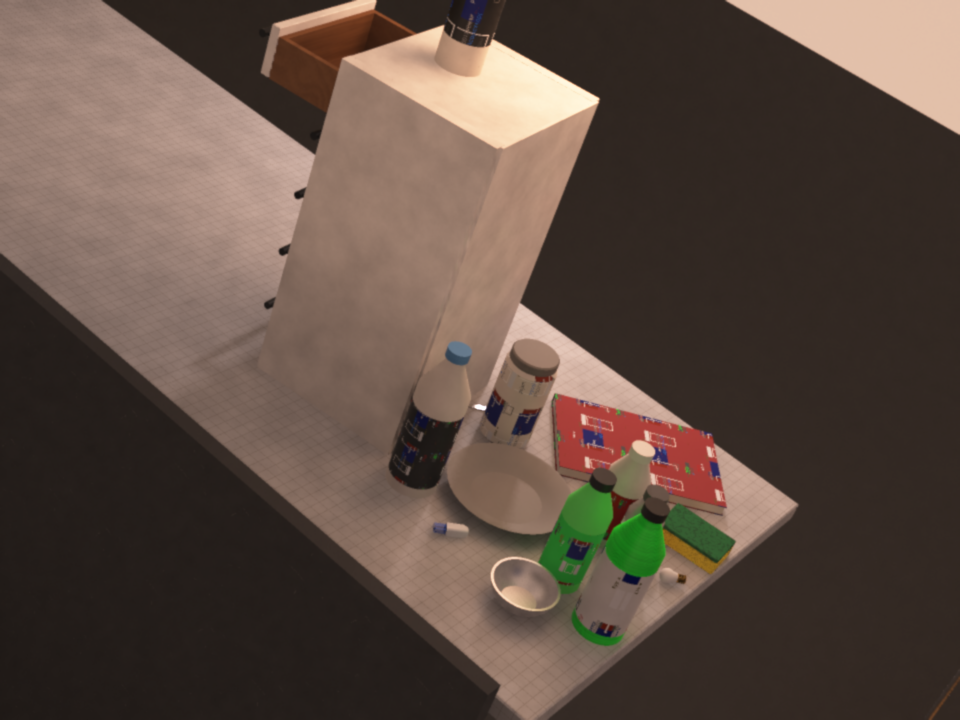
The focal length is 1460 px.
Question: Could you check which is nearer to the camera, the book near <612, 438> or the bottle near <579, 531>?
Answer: the bottle

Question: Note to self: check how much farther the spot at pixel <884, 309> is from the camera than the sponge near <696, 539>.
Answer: 2.63 m

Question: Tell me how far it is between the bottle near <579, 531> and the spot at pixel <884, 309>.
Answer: 3.06 m

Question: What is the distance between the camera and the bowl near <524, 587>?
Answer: 1.75 m

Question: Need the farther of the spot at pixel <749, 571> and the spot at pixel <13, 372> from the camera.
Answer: the spot at pixel <749, 571>

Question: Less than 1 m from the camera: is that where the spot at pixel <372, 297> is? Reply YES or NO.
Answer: NO

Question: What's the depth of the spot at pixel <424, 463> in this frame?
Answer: 1.79 m

